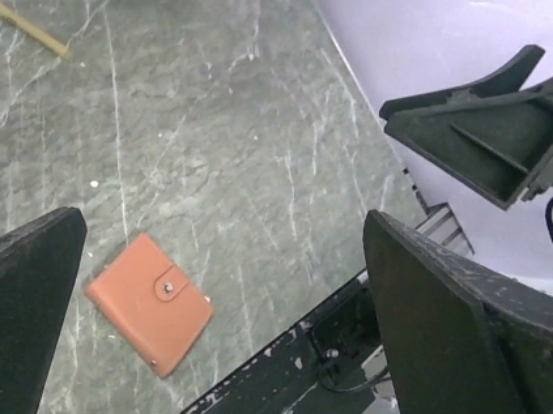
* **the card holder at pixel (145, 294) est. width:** 10.4 centimetres
